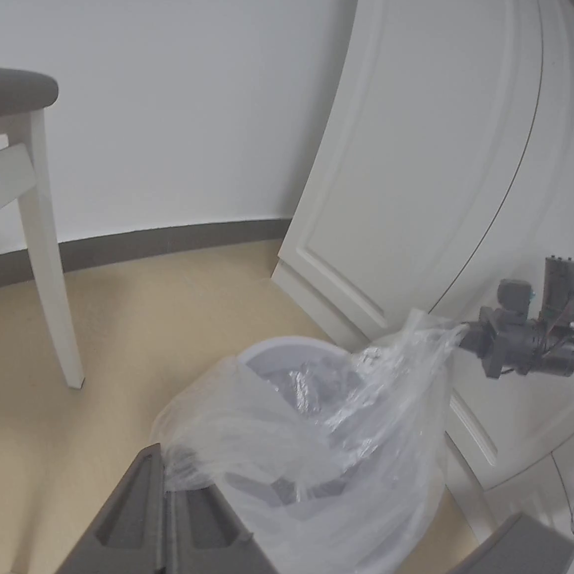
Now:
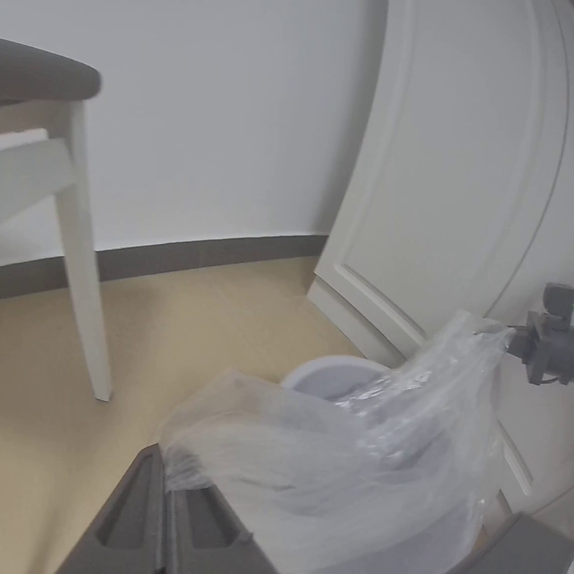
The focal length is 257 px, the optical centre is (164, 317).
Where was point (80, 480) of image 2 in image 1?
[59, 466]
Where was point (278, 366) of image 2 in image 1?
[243, 348]
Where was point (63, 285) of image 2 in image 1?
[29, 278]
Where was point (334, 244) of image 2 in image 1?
[296, 229]
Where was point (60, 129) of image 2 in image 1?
[21, 135]
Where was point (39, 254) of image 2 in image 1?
[4, 248]
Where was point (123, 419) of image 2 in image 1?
[97, 405]
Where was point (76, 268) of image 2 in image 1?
[40, 262]
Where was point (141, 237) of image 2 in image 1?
[106, 226]
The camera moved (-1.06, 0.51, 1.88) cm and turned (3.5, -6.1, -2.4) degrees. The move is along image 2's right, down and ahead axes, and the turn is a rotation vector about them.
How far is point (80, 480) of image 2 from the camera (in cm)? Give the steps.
Same point in image 1: (59, 466)
Lens distortion: too large to triangulate
Estimated depth ≈ 32.6 cm
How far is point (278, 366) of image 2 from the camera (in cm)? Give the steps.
Same point in image 1: (243, 348)
Lens distortion: too large to triangulate
Estimated depth ≈ 51.2 cm
